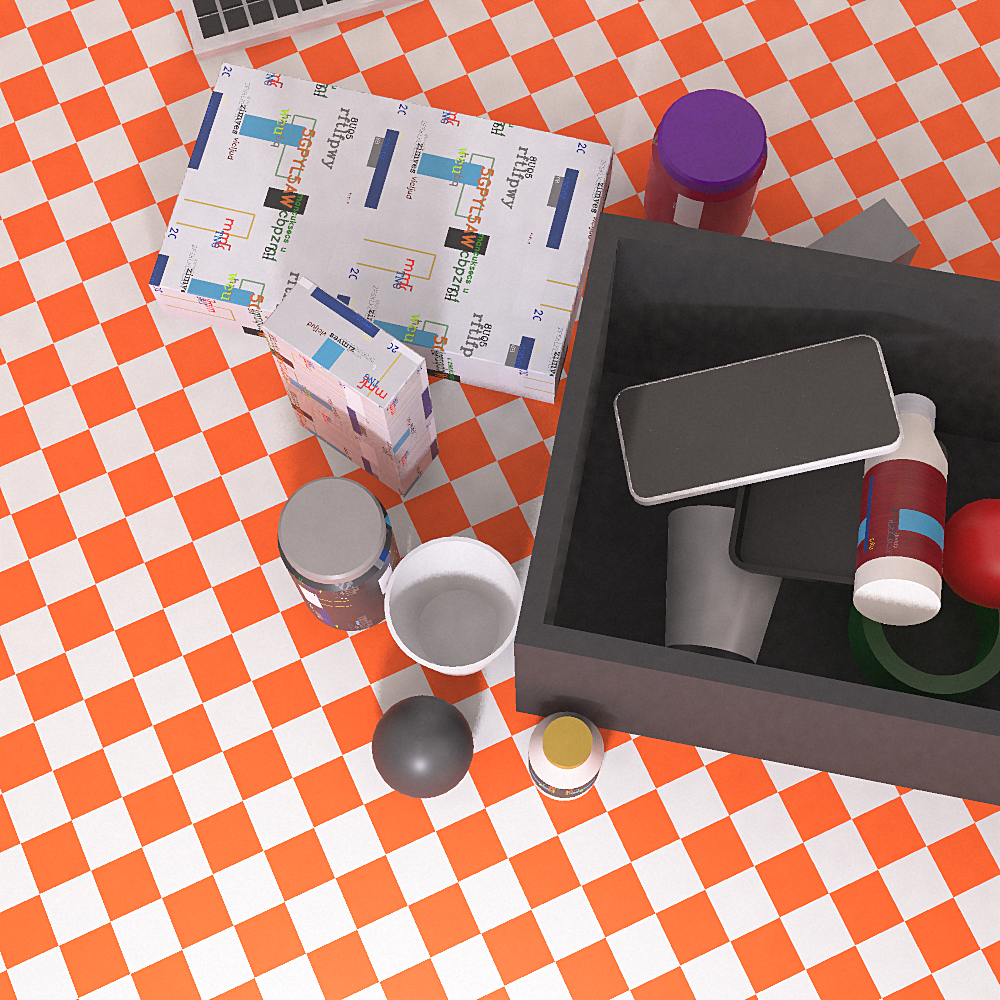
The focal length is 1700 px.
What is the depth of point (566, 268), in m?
1.159
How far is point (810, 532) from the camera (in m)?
1.052
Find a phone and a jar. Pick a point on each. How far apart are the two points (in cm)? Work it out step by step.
Phone: at (757, 420), depth ≈ 99.4 cm
Jar: at (338, 551), depth ≈ 101.7 cm
Gap in the image plane ≈ 25.9 cm
Depth gap = 101.7 − 99.4 = 2.3 cm
Total distance = √(gap in the image plane² + depth gap²) = √(25.9² + 2.3²) = 26.0 cm
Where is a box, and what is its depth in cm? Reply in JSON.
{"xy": [388, 224], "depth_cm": 117.1}
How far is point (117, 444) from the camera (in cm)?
118.5
